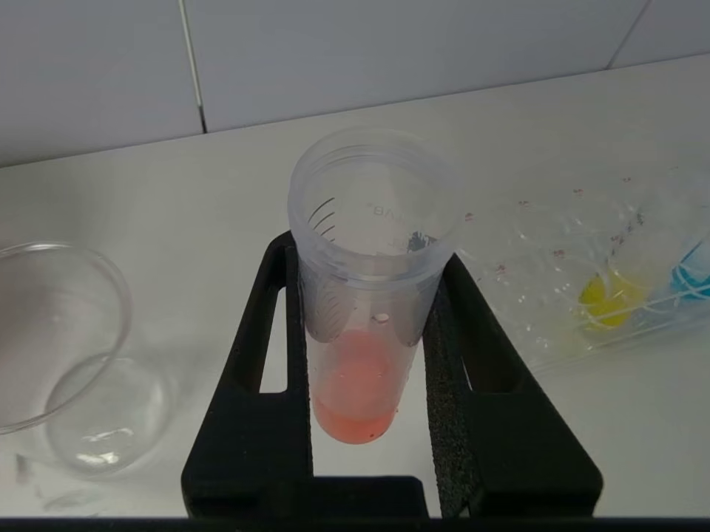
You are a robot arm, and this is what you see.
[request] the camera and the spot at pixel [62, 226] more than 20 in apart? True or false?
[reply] False
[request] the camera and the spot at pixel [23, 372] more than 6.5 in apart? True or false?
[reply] True
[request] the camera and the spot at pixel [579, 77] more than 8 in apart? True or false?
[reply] True
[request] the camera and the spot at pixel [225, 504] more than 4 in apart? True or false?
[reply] False
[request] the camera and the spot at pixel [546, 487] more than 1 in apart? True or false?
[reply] True
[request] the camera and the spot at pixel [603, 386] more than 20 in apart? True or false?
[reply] False
